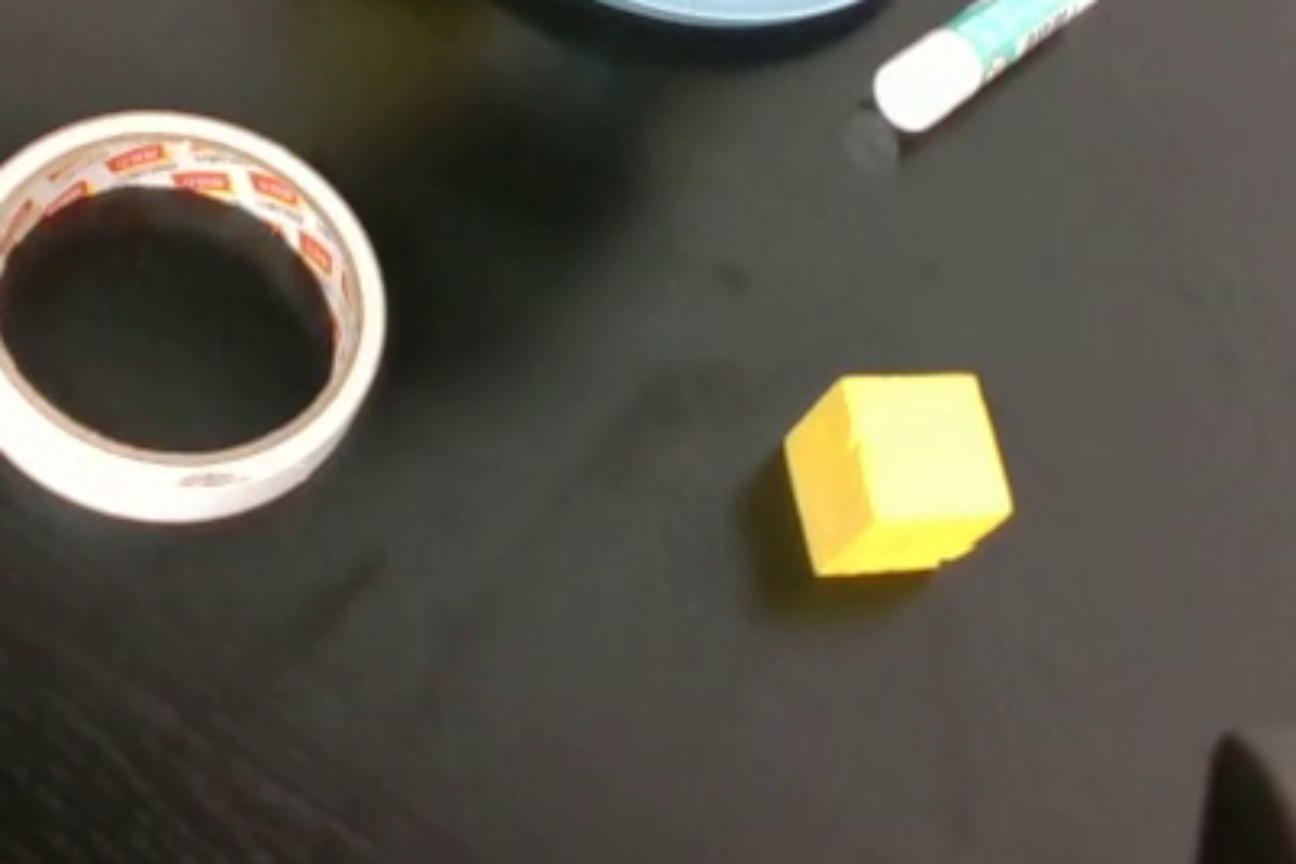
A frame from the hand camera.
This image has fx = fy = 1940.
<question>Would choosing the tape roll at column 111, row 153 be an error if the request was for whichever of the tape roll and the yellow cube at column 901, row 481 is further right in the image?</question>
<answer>yes</answer>
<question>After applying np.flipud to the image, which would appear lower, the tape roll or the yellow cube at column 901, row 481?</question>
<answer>the tape roll</answer>
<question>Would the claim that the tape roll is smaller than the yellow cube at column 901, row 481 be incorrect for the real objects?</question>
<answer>yes</answer>
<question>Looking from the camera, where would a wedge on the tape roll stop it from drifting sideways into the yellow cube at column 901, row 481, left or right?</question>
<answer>right</answer>
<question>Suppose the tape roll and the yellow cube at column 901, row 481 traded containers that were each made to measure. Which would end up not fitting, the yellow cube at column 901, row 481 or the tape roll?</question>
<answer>the tape roll</answer>
